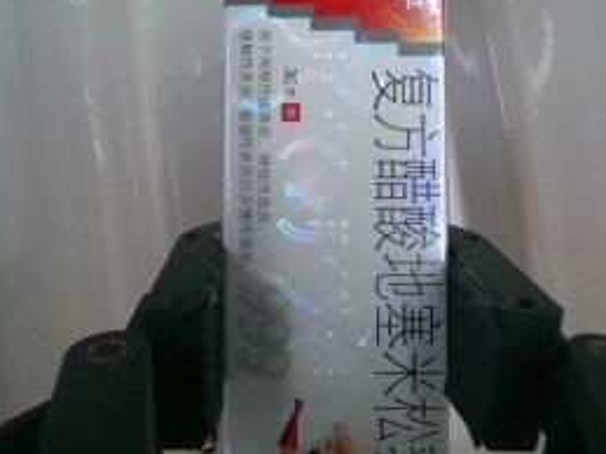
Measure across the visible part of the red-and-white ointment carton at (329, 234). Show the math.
Physical size: about 3.9 cm
Endpoints: (223, 234), (445, 234)
Size in pixels = 445 - 223 = 222 px
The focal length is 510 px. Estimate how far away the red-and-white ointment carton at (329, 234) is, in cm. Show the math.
Distance from the camera = focal length * physical size / size in pixels = 510 * 3.9 / 222 = 9.0 cm
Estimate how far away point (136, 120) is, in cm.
21.9
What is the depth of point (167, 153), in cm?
21.8
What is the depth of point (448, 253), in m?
0.090
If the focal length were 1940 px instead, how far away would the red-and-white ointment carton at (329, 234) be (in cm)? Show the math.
Distance from the camera = focal length * physical size / size in pixels = 1940 * 3.9 / 222 = 34.1 cm
